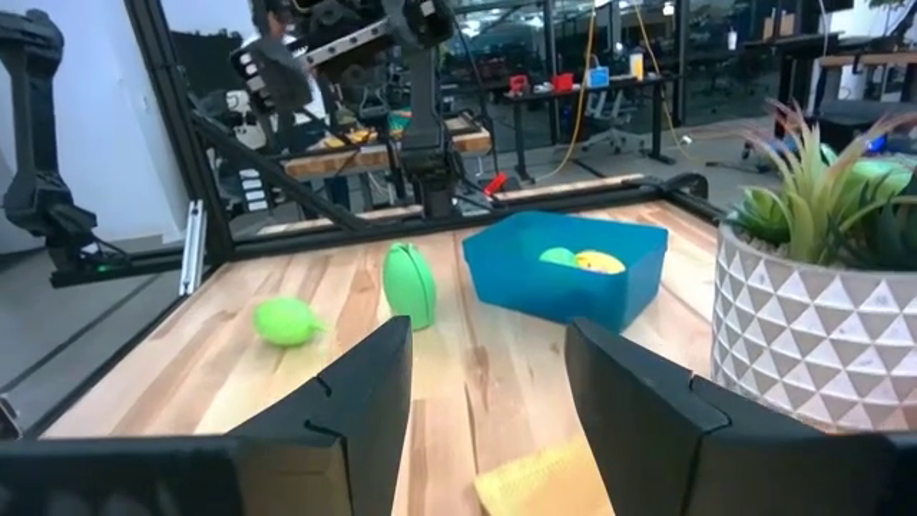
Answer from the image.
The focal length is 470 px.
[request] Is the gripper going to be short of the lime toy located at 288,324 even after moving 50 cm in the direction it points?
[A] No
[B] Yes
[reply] A
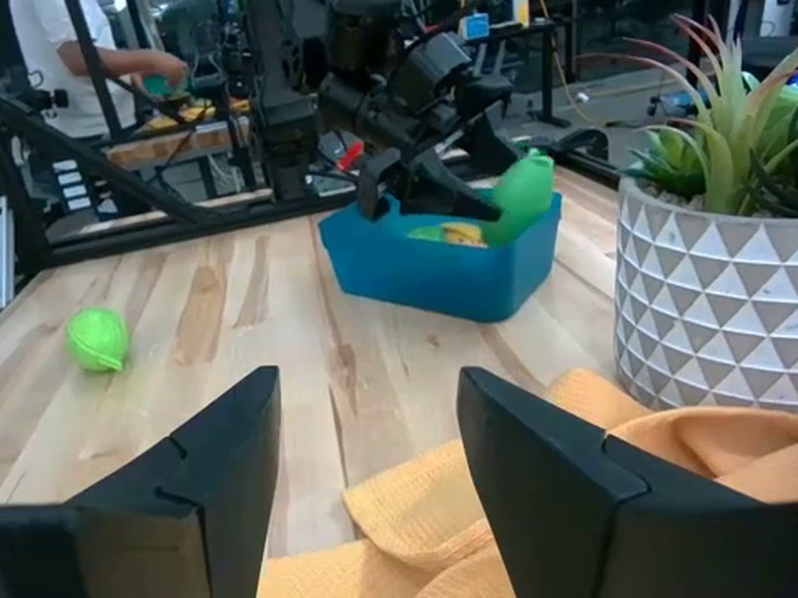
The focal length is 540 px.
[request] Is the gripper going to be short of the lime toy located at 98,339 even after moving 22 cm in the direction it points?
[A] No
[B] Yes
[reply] B
